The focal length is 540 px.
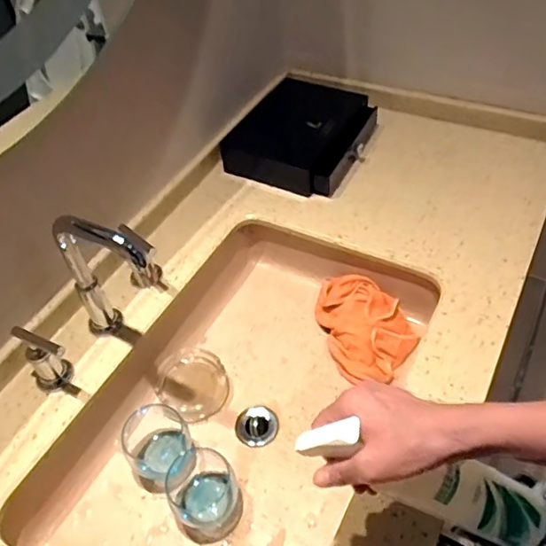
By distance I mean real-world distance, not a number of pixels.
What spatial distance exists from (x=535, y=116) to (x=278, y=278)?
54.7 centimetres

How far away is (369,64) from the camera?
4.471 ft

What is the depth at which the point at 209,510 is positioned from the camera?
0.70 metres

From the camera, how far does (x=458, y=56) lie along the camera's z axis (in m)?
1.44

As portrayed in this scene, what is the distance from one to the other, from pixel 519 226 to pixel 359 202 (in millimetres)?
257

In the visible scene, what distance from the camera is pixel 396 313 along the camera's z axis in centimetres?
85.7

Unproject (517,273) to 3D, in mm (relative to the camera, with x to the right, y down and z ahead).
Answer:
(355, 1, 785)

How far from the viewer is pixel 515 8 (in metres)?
1.27

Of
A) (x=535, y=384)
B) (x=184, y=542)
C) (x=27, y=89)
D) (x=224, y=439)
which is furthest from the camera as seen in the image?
(x=27, y=89)

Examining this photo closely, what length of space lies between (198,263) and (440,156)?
505 millimetres

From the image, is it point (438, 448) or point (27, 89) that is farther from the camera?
point (27, 89)

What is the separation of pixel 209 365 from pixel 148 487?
198mm

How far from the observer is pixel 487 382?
702 millimetres

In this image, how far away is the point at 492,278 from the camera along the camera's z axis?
784 mm

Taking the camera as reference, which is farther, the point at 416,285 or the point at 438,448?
the point at 416,285

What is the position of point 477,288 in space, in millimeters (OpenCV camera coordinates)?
(293, 22, 774)

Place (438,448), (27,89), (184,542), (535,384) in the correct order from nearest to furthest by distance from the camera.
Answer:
(438,448), (184,542), (535,384), (27,89)

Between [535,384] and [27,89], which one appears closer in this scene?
[535,384]

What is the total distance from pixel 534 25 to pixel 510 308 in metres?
0.87

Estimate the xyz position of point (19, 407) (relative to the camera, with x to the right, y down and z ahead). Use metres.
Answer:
(-0.331, 0.176, 0.705)

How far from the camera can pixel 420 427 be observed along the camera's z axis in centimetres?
41.9

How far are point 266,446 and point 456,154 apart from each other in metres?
0.64

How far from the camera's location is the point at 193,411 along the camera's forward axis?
2.604 feet
